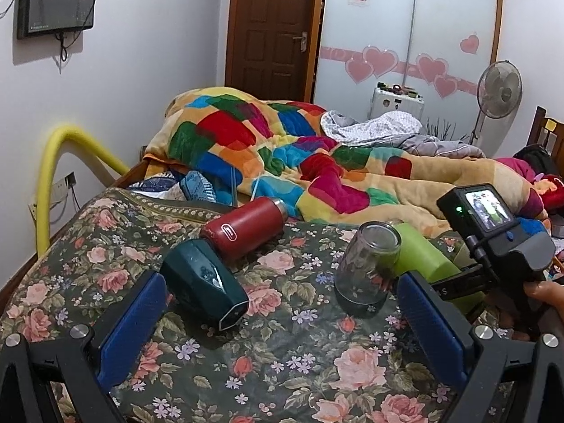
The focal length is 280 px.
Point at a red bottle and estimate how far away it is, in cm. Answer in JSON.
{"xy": [245, 228], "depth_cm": 34.6}
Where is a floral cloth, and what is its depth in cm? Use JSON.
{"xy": [282, 364], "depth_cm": 24.1}
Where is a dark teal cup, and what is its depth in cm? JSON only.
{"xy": [205, 287], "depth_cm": 25.2}
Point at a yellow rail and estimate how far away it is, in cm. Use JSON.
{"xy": [46, 175], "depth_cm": 83.6}
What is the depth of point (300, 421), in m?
0.188
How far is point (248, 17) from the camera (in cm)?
236.9
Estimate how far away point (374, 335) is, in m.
0.270
